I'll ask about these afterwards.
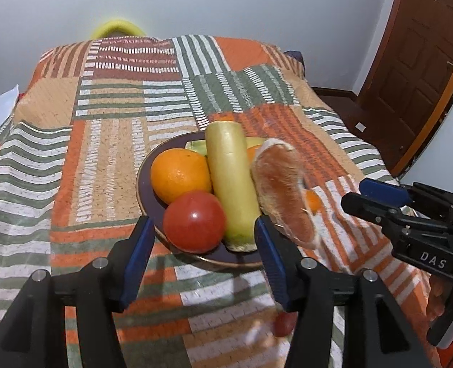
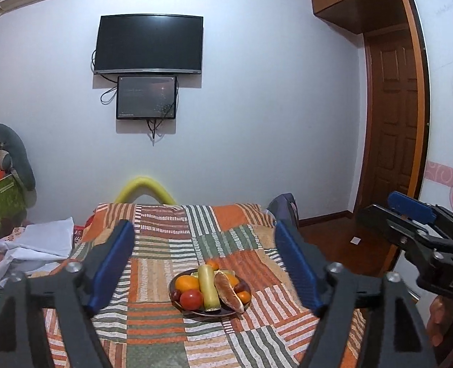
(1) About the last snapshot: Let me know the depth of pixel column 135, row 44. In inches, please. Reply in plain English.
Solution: Looking through the camera, pixel column 135, row 44 is about 44.2 inches away.
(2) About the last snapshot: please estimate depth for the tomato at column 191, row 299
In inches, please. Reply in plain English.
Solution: The z-distance from the camera to the tomato at column 191, row 299 is 15.7 inches.
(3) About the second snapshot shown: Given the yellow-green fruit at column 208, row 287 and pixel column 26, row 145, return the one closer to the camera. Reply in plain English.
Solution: Between the yellow-green fruit at column 208, row 287 and pixel column 26, row 145, the one that comes first in depth is the yellow-green fruit at column 208, row 287.
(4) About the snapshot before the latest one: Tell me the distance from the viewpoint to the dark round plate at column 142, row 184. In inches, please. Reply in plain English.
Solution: In camera coordinates, the dark round plate at column 142, row 184 has a depth of 8.2 inches.
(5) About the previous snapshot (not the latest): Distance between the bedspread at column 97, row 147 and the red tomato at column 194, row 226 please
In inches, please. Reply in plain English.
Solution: The direct distance between the bedspread at column 97, row 147 and the red tomato at column 194, row 226 works out to 7.7 inches.
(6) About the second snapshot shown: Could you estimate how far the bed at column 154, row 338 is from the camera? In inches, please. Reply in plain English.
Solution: Seen from the camera, the bed at column 154, row 338 lies at a depth of 13.3 inches.
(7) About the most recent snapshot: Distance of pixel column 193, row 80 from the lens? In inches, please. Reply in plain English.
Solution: The depth at pixel column 193, row 80 is 54.6 inches.
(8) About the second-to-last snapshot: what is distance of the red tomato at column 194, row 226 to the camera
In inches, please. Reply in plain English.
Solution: The image puts the red tomato at column 194, row 226 at a depth of 5.9 inches.
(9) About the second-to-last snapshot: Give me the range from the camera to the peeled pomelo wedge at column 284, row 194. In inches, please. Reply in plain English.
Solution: The distance from the camera to the peeled pomelo wedge at column 284, row 194 is 6.8 inches.
